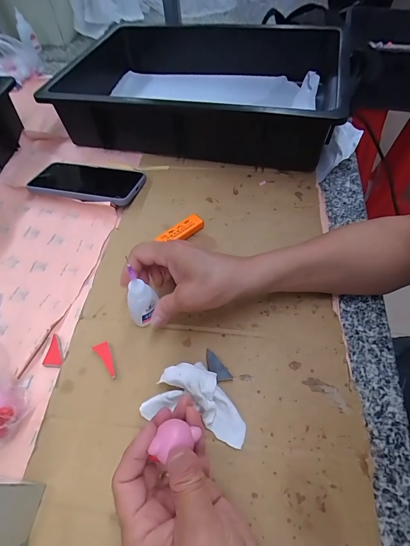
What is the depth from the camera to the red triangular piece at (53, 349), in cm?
33.1
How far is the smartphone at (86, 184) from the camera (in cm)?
46.4
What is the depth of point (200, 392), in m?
0.270
